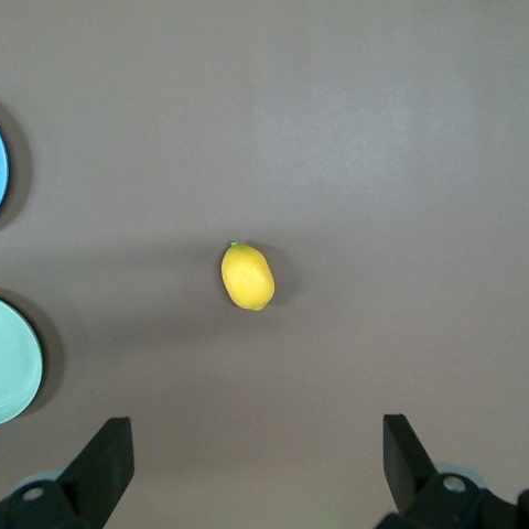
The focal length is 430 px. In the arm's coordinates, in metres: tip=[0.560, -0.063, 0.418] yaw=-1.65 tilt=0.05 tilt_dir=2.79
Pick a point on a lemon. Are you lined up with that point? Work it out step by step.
Lemon: pixel (246, 272)
Spot straight below the gripper: (280, 258)
Offset right in the picture ~ -0.040 m
Offset up in the picture ~ -0.008 m
Picture right, in the arm's axes = (cos(yaw), sin(yaw)) = (cos(-1.65), sin(-1.65)) = (-0.079, -0.997)
Picture up, in the arm's axes = (-sin(yaw), cos(yaw)) = (0.997, -0.079)
Move = offset right * picture right + offset up * picture up = -0.040 * (-0.079, -0.997) + (-0.008) * (0.997, -0.079) = (-0.005, 0.041) m
Target = tip + move = (0.560, -0.063) + (-0.005, 0.041) = (0.555, -0.022) m
Length of the move = sqrt((-0.005)**2 + 0.041**2) = 0.041 m
Lined up (within 0.02 m)? 0.041 >= 0.02, so no
